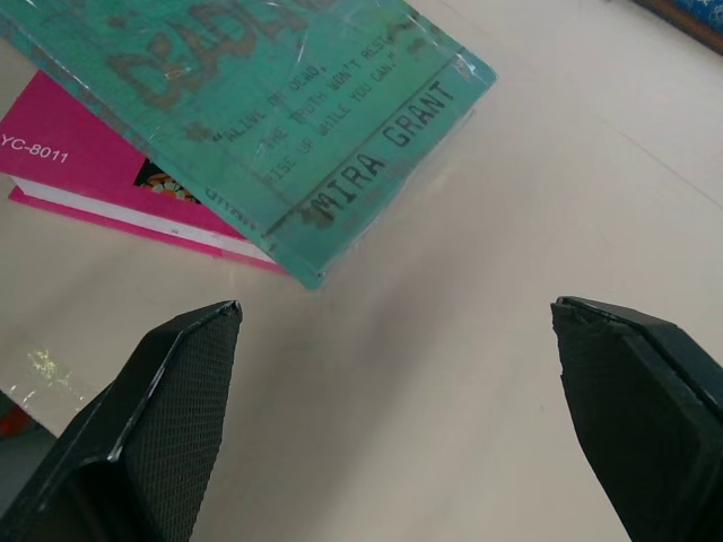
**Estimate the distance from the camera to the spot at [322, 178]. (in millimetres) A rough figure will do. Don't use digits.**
one hundred seventy-one millimetres

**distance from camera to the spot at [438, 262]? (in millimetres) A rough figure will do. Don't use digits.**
two hundred nineteen millimetres

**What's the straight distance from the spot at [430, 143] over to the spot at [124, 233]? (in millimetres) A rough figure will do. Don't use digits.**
one hundred thirty-nine millimetres

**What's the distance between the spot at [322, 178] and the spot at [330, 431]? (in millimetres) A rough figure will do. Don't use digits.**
one hundred one millimetres

